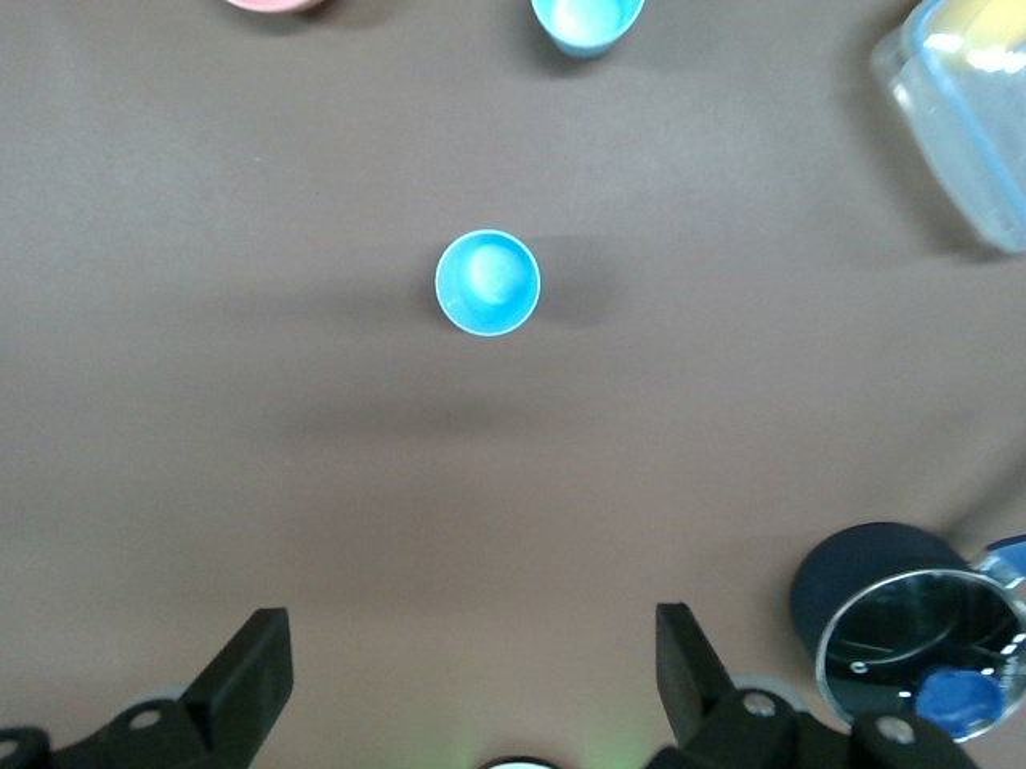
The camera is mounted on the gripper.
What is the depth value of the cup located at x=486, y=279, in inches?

About 20.0 in from the camera.

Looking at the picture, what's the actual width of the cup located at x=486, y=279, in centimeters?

Looks like 8.1 cm.

